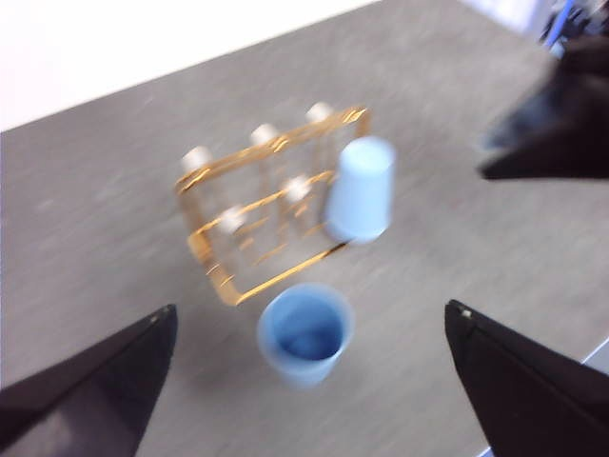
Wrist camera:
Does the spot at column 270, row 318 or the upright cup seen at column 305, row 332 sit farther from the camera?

the upright cup seen at column 305, row 332

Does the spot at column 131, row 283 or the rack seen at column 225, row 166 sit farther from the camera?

the spot at column 131, row 283

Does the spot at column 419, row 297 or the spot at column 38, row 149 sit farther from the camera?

the spot at column 38, row 149

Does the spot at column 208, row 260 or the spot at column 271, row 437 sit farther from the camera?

the spot at column 208, row 260

